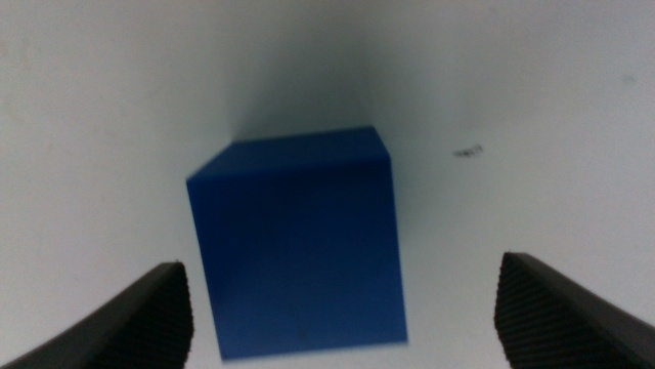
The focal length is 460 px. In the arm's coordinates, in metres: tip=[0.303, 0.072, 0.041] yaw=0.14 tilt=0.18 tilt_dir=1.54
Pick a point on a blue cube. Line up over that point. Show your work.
Blue cube: at (298, 246)
Where the gripper would land: (347, 298)
Gap right in the picture ≈ -0.014 m
Gap up in the picture ≈ 0.016 m
Picture right, in the arm's axes = (cos(yaw), sin(yaw)) = (cos(0.14), sin(0.14)) = (0.990, 0.140)
Picture up, in the arm's axes = (-sin(yaw), cos(yaw)) = (-0.140, 0.990)
Move = gap right * picture right + gap up * picture up = -0.014 * (0.990, 0.140) + 0.016 * (-0.140, 0.990) = (-0.016, 0.014) m
Target = tip + move = (0.303, 0.072) + (-0.016, 0.014) = (0.287, 0.086) m
Length of the move = sqrt((-0.016)^2 + 0.014^2) = 0.021 m
Lined up before moving (within 0.02 m)? 0.021 >= 0.02, so no
